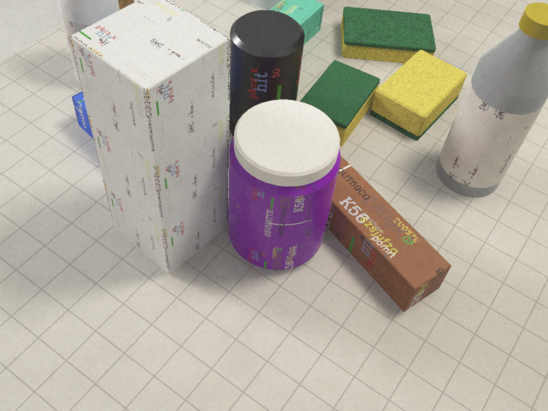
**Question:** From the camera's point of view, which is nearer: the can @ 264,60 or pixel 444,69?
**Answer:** The can @ 264,60

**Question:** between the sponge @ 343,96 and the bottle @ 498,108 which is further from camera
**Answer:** The sponge

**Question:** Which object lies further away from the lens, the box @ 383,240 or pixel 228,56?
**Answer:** The box @ 383,240

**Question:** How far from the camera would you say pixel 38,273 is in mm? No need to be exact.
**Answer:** 512 millimeters

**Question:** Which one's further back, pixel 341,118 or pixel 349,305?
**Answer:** Pixel 341,118

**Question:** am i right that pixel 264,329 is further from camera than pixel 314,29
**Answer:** No

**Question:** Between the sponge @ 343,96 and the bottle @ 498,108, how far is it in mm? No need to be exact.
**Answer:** 167 millimeters

